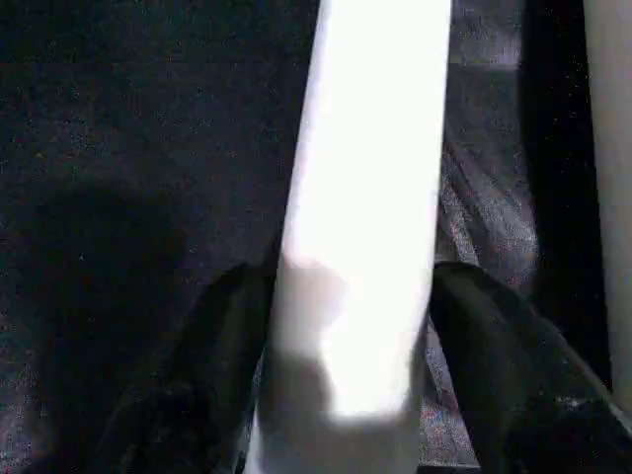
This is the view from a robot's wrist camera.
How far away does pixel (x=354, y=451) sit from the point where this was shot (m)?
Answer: 0.083 metres.
